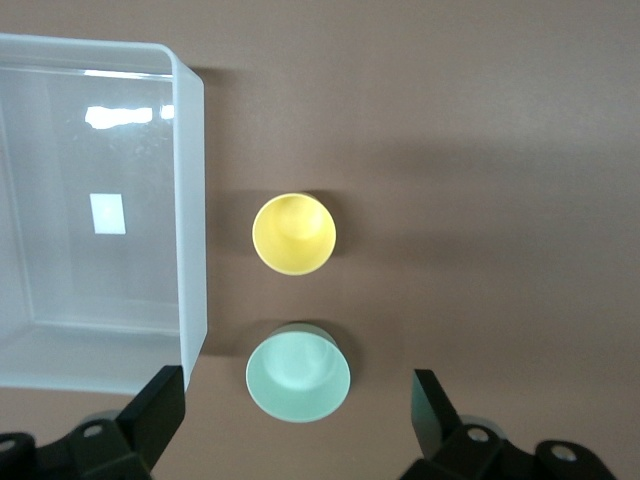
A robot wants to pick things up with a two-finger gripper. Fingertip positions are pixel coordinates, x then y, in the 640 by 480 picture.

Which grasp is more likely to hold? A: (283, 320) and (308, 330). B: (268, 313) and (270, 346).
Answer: B

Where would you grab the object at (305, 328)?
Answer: [[299, 335], [300, 314]]

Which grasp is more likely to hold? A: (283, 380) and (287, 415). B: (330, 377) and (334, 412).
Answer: A

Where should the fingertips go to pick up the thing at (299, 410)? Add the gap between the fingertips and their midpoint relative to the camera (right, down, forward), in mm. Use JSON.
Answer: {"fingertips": [[233, 367], [280, 371]], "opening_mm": 57, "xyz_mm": [-81, 154, 476]}

